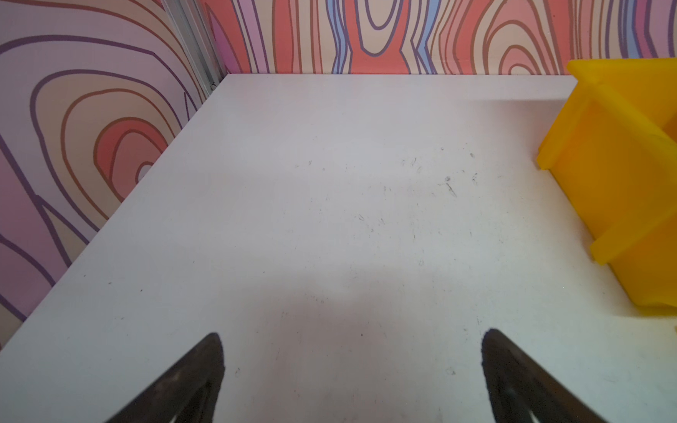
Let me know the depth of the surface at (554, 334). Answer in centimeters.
15.5 cm
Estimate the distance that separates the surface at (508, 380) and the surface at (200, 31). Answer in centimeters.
49.2 cm
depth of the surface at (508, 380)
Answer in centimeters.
7.6 cm
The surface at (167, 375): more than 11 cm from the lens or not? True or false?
False
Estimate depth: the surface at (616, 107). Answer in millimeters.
153 mm
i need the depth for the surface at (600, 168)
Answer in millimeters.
174 mm
